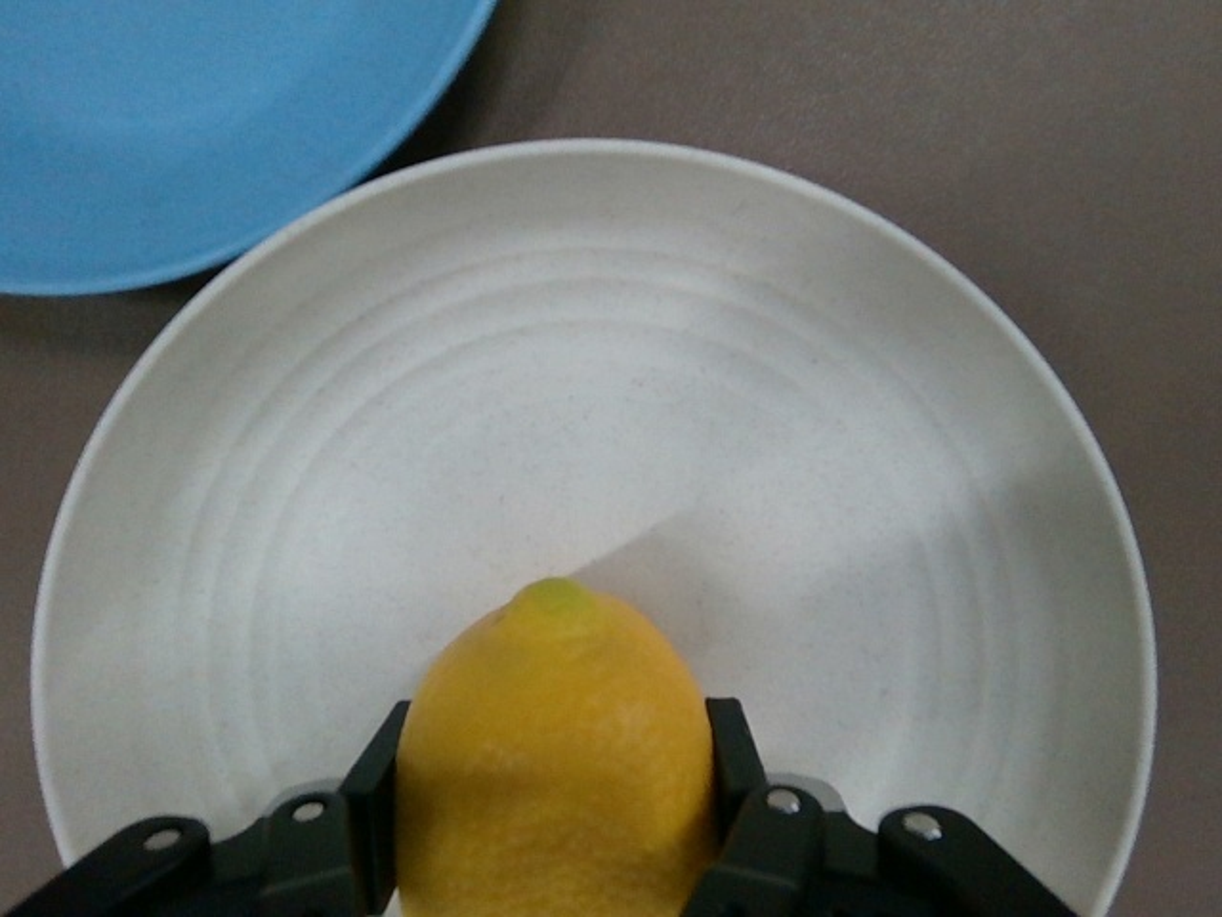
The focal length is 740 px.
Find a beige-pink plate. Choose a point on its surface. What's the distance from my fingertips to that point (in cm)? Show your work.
Where the fingertips would meet: pixel (567, 730), depth ≈ 16.4 cm
Beige-pink plate: pixel (575, 383), depth ≈ 16.4 cm
Ahead = object depth - fingertip depth = 16.4 - 16.4 = 0.0 cm
Right of the fingertips ≈ 0.2 cm
Down from the fingertips ≈ -7.7 cm
Straight-line distance = √(ahead² + right² + down²) = √(0.0² + 0.2² + (-7.7)²) = 7.7 cm
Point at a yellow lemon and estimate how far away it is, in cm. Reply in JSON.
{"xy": [552, 755], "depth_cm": 11.4}
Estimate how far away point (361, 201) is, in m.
0.126
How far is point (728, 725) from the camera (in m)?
0.140
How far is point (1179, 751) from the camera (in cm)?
17.6
